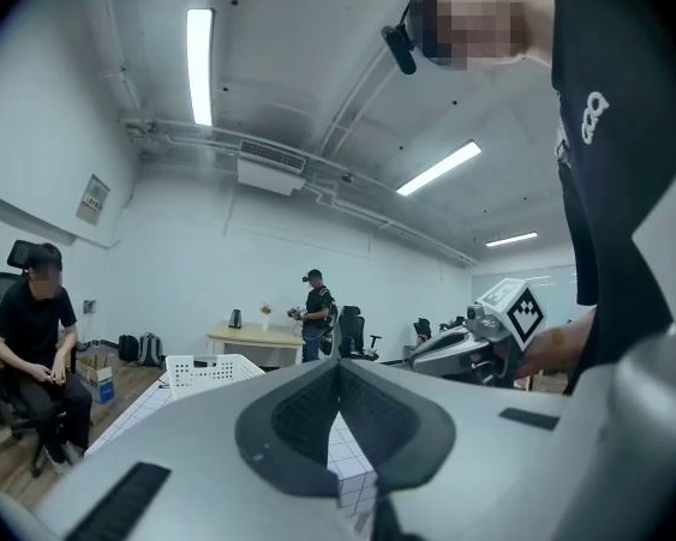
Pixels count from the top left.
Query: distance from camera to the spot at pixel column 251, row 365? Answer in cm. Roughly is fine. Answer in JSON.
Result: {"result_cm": 51}
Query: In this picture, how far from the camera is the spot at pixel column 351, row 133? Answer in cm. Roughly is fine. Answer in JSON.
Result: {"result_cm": 234}
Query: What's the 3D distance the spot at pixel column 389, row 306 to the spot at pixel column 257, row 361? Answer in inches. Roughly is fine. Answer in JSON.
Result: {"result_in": 104}
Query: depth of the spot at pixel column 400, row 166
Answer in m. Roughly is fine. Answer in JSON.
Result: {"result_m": 2.88}
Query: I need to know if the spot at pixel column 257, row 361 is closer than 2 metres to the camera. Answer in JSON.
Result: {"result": false}
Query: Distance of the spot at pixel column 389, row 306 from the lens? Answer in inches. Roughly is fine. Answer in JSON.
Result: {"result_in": 143}
